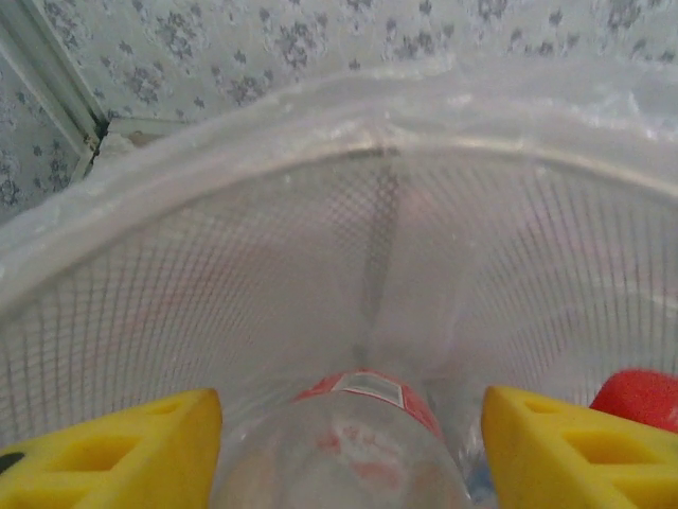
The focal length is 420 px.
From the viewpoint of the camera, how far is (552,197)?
121 mm

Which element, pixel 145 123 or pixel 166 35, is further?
pixel 145 123

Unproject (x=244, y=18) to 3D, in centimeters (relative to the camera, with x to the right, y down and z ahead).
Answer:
(-9.3, -21.9, 38.2)

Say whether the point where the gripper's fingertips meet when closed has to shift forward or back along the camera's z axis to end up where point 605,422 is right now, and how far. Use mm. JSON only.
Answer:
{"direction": "back", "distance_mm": 22}

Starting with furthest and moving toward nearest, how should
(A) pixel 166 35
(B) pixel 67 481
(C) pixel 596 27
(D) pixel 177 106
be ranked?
(D) pixel 177 106
(A) pixel 166 35
(C) pixel 596 27
(B) pixel 67 481

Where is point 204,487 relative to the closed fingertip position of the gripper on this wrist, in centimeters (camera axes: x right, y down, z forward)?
(-3.0, 1.2, -0.9)

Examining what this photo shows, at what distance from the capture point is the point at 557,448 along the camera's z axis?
6.4 cm

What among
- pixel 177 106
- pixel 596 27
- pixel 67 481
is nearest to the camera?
pixel 67 481

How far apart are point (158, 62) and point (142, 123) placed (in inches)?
3.45

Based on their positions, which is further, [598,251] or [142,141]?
[142,141]

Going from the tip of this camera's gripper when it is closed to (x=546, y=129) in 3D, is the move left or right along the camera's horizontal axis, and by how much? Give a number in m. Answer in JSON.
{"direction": "right", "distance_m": 0.052}

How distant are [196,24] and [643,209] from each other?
1.347 feet

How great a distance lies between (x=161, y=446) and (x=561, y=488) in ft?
0.203

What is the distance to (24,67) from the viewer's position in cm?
40.4

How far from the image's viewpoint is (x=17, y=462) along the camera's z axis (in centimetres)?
6.2

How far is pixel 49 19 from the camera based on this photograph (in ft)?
1.294

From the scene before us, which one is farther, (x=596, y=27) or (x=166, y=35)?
(x=166, y=35)

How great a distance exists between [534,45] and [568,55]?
0.122 feet

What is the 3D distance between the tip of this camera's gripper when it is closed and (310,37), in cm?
38.8

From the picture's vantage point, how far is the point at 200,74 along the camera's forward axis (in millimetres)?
438

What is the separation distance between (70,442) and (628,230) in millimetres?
139

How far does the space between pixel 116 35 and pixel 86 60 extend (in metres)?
0.055

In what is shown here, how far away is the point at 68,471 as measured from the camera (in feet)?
0.212

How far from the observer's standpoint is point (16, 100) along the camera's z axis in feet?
1.333

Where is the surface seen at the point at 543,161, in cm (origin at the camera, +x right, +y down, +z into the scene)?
(5.6, -2.6, 11.5)

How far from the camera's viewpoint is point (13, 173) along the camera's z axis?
408 mm

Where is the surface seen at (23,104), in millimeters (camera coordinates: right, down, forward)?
(-324, -152, 416)
